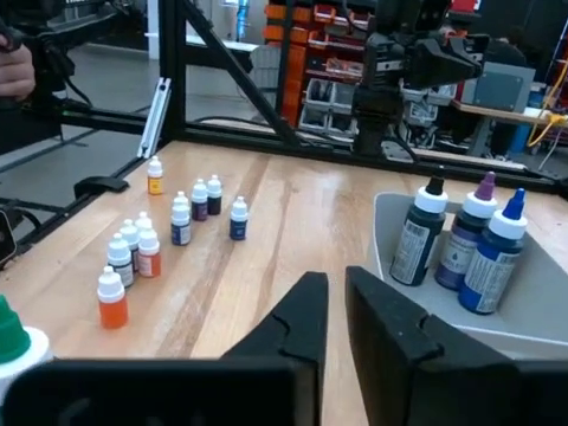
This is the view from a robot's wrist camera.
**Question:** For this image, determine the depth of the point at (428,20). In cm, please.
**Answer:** The camera is 49.6 centimetres from the point at (428,20).

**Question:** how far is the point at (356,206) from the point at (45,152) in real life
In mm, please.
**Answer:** Somewhere around 2805 millimetres.

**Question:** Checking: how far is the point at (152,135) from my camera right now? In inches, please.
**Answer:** Around 24.8 inches.

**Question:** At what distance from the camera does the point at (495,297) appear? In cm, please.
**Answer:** Maybe 33.3 centimetres.

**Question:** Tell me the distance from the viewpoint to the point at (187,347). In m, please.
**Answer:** Approximately 0.283 metres.

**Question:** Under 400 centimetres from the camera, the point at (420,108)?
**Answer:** yes

